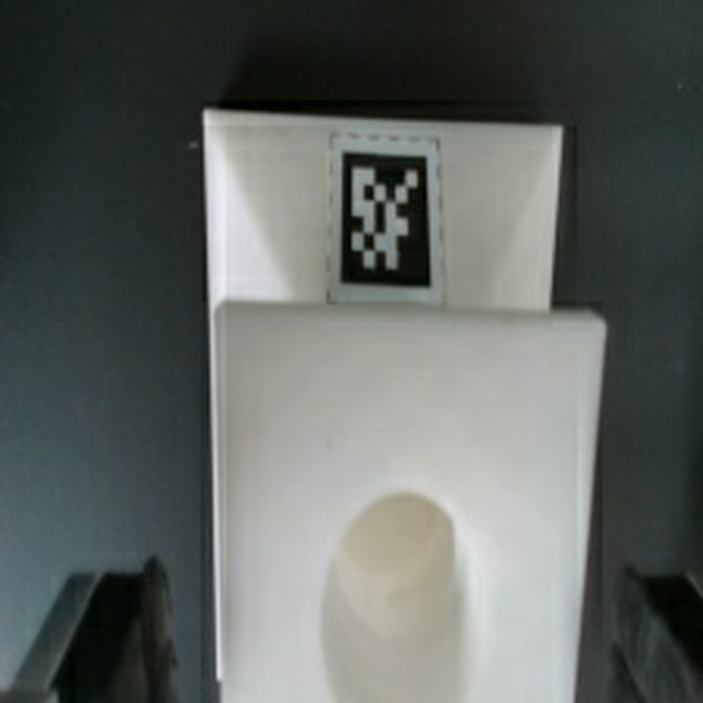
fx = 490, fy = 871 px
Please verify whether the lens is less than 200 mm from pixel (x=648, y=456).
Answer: yep
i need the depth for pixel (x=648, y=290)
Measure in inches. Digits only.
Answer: 5.5
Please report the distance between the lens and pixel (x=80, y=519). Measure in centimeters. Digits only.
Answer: 14.2
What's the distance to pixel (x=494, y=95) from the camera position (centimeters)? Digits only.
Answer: 13.0
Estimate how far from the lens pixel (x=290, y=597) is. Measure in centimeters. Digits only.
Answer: 7.6
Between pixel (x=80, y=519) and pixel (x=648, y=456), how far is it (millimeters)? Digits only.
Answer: 164
